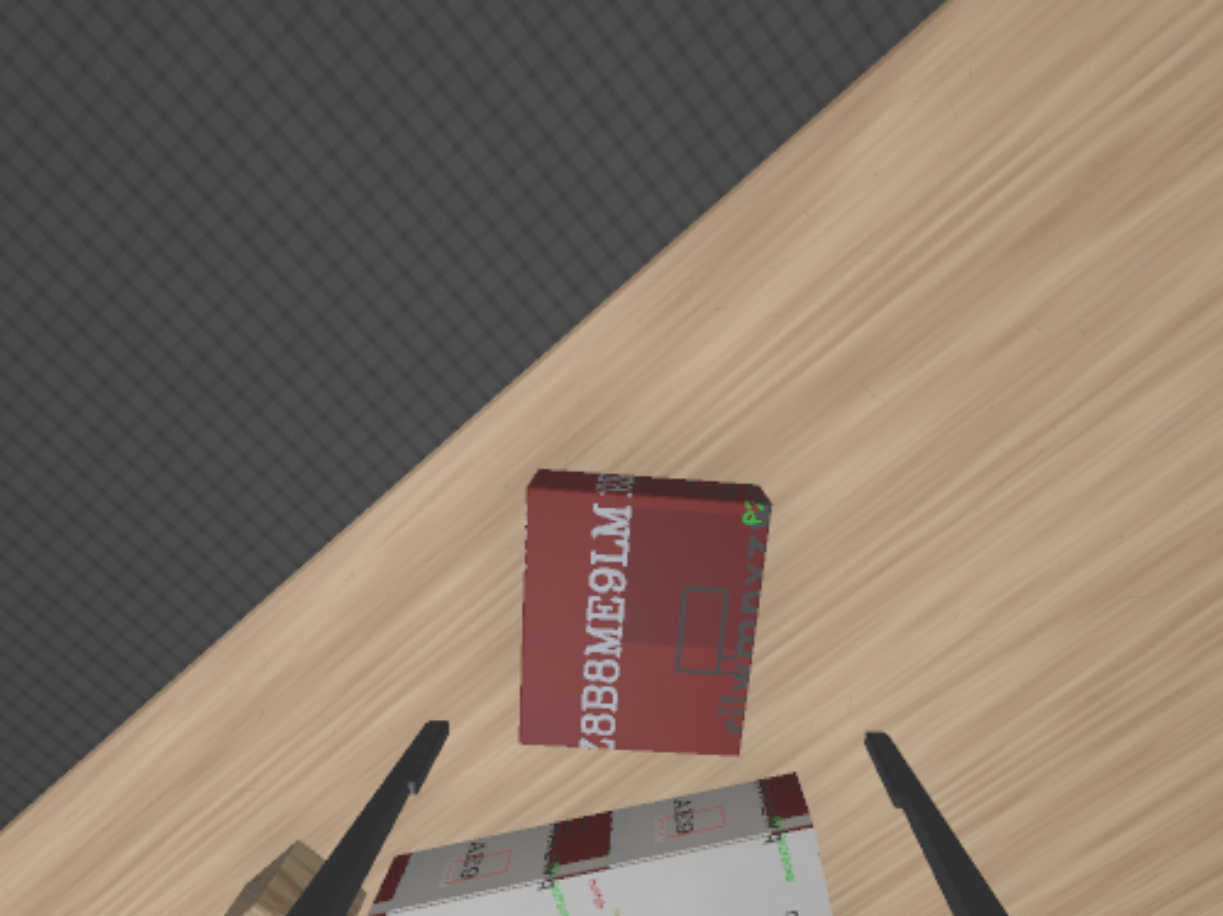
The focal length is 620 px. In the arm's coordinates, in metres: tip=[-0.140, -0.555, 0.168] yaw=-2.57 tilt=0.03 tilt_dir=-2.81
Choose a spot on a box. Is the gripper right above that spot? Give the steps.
Box: at (640, 611)
Spot straight below the gripper: (652, 586)
Offset right in the image ≈ -0.005 m
Offset up in the image ≈ -0.011 m
Image right, in the arm's axes = (cos(yaw), sin(yaw)) = (cos(-2.57), sin(-2.57)) = (-0.841, -0.541)
Image up, in the arm's axes = (-sin(yaw), cos(yaw)) = (0.541, -0.841)
Move = offset right · image right + offset up · image up = -0.005 · (-0.841, -0.541) + (-0.011) · (0.541, -0.841) = (-0.002, 0.012) m
New position = tip + move = (-0.140, -0.555) + (-0.002, 0.012) = (-0.142, -0.543) m
Distance to move = √((-0.002)² + 0.012²) = 0.012 m
Lined up (within 0.02 m)? 0.012 < 0.02, so yes
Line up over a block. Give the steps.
Block: at (267, 909)
Spot straight below the gripper: (652, 586)
Offset right in the image ≈ -0.169 m
Offset up in the image ≈ -0.155 m
Image right, in the arm's axes = (cos(yaw), sin(yaw)) = (cos(-2.57), sin(-2.57)) = (-0.841, -0.541)
Image up, in the arm's axes = (-sin(yaw), cos(yaw)) = (0.541, -0.841)
Move = offset right · image right + offset up · image up = -0.169 · (-0.841, -0.541) + (-0.155) · (0.541, -0.841) = (0.058, 0.222) m
New position = tip + move = (-0.140, -0.555) + (0.058, 0.222) = (-0.082, -0.333) m
Distance to move = √(0.058² + 0.222²) = 0.229 m
Lined up already (within 0.02 m)? 0.229 ≥ 0.02, so no
